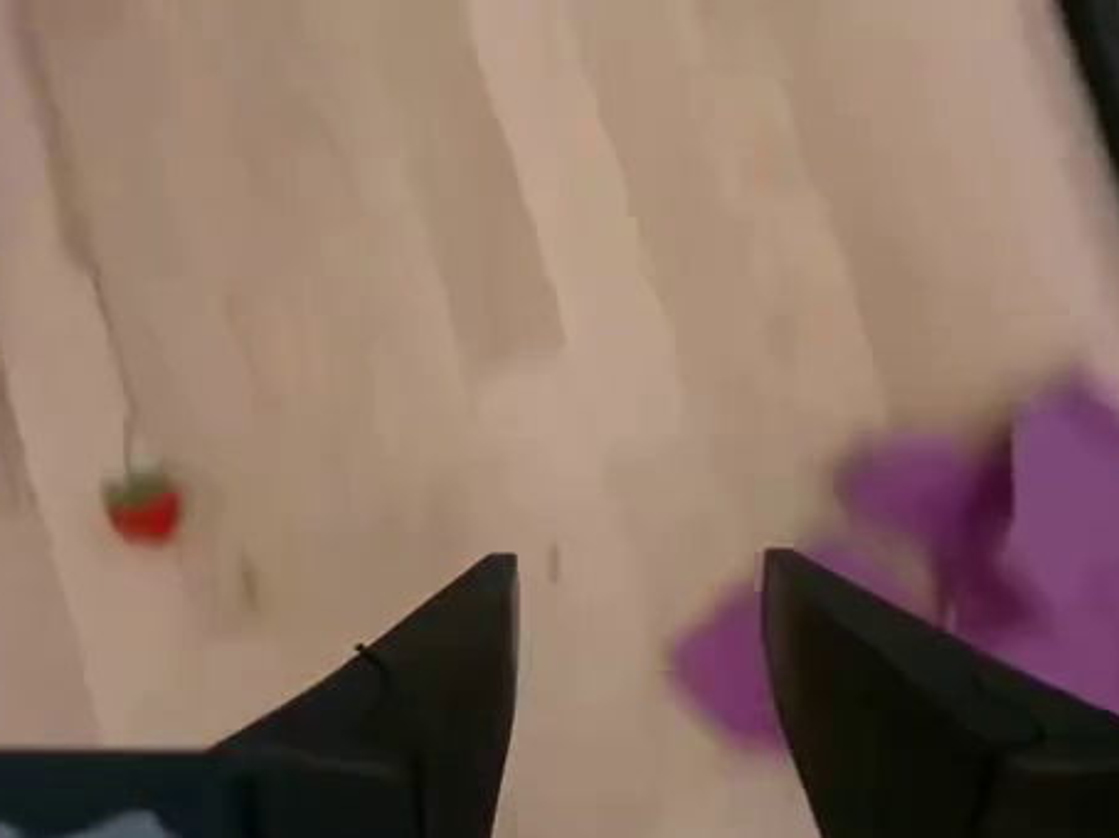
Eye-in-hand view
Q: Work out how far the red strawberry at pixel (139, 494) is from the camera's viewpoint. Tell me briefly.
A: The red strawberry at pixel (139, 494) sits about 13.0in away.
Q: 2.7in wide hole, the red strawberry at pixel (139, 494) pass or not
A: Yes
